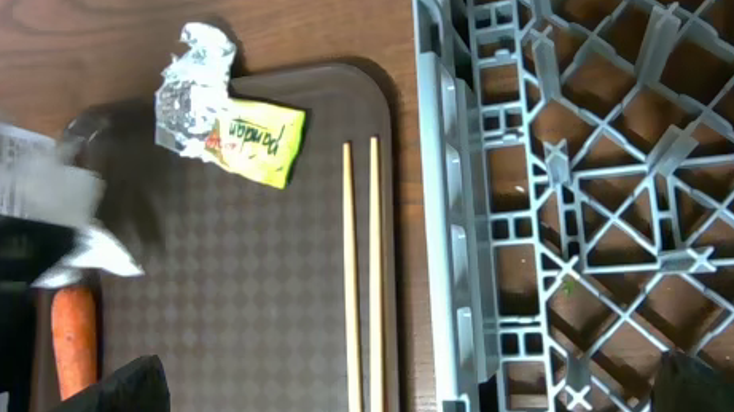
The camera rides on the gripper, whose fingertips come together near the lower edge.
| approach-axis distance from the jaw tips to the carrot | 235mm. |
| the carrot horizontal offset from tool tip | 257mm to the left. |
